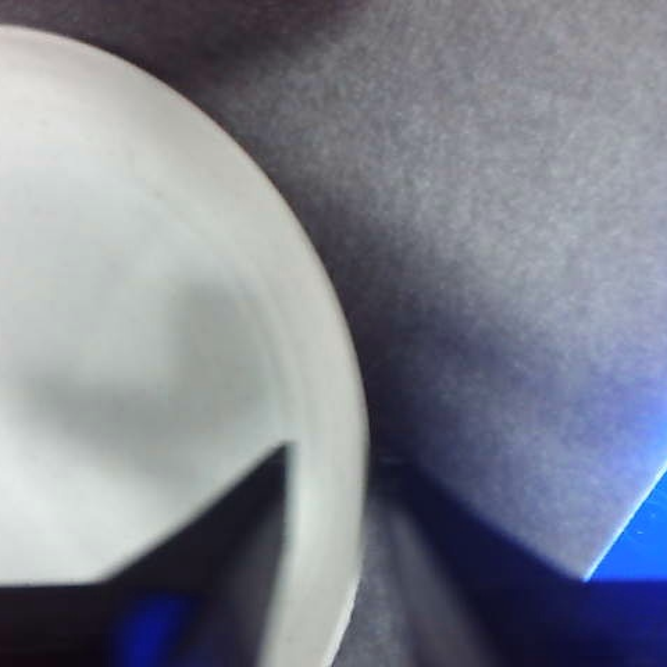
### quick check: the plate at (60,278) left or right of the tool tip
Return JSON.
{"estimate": "left"}

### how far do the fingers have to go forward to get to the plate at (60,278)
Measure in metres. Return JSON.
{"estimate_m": 0.032}

